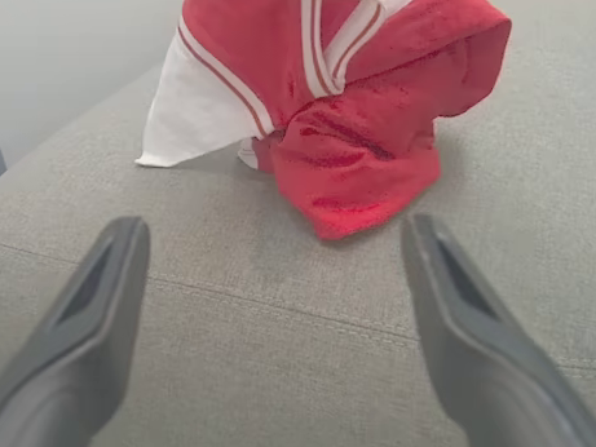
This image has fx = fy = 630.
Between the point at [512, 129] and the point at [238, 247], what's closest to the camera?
That would be the point at [238, 247].
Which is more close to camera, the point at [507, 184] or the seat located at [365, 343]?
The seat located at [365, 343] is closer.
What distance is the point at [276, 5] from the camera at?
That's 37.4 cm.
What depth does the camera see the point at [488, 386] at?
I'd estimate 7.4 cm.
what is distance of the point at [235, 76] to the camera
Somewhere near 41.0 cm.
